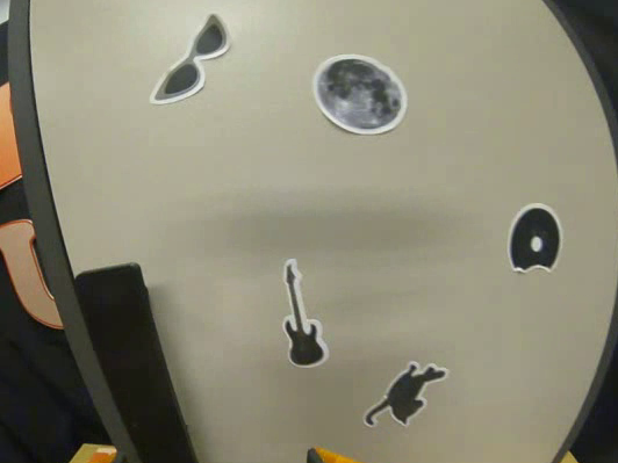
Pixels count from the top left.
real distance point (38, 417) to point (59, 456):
149 millimeters
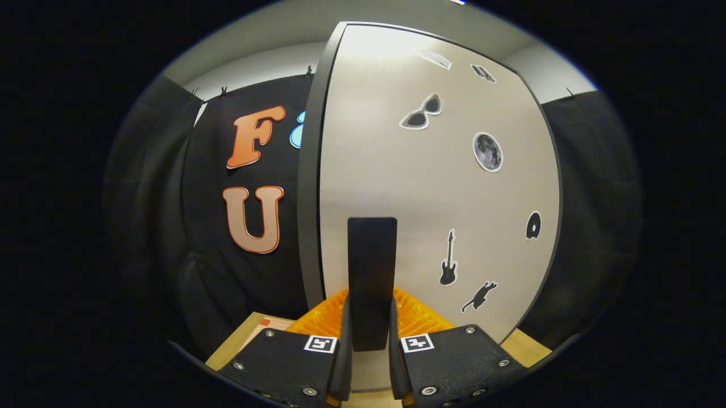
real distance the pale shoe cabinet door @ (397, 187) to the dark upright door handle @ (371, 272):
85 millimeters
